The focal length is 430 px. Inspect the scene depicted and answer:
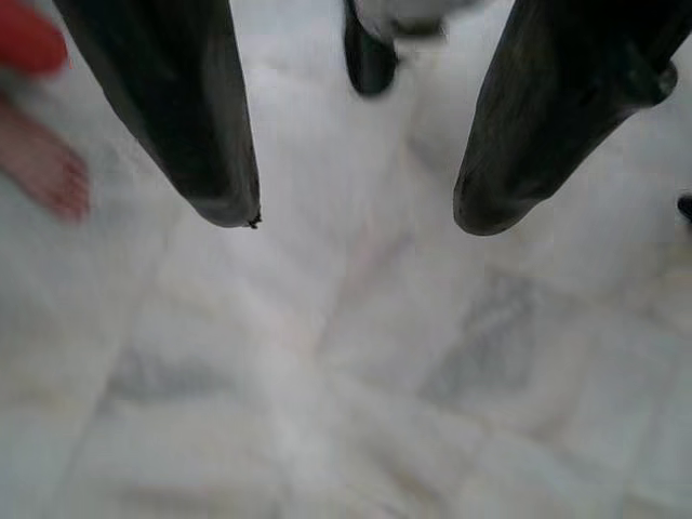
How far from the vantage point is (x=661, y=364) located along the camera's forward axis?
0.781 meters

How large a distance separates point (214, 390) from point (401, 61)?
21.76 inches

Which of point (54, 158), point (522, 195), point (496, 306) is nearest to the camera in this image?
point (522, 195)

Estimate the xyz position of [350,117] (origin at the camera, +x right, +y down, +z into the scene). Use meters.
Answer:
(0.006, -0.212, 0.605)

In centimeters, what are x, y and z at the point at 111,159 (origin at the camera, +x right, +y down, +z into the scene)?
(-32.8, -15.3, 60.1)

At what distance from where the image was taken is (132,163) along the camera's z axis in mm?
603

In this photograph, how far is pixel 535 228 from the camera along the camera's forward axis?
67.1 centimetres

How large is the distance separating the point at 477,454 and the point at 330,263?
402 millimetres

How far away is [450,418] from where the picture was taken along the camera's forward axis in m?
0.689

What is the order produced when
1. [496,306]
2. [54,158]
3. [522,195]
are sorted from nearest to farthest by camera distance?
[522,195], [54,158], [496,306]

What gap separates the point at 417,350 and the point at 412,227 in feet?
0.620

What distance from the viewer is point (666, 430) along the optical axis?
0.792 metres

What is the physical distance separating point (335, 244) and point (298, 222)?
63mm

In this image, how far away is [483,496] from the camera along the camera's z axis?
2.424 ft

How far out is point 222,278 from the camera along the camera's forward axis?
0.632 meters

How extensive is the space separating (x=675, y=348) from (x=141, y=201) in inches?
36.94

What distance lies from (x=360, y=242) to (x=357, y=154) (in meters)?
0.127

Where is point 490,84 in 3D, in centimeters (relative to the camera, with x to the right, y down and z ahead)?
(2.7, -3.4, 8.1)

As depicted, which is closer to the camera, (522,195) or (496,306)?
(522,195)

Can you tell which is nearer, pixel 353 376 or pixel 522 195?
pixel 522 195

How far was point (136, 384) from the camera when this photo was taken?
0.655 meters

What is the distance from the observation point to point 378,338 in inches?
26.03
